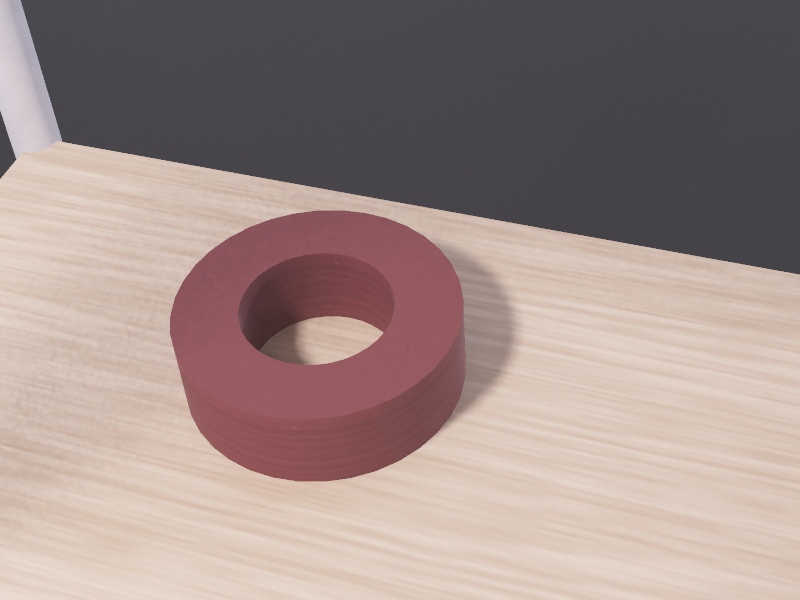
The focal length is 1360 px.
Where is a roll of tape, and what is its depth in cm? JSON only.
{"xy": [328, 400], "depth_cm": 25.8}
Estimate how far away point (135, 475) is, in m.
0.27
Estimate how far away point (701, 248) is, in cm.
76.7
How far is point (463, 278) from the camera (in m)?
0.31
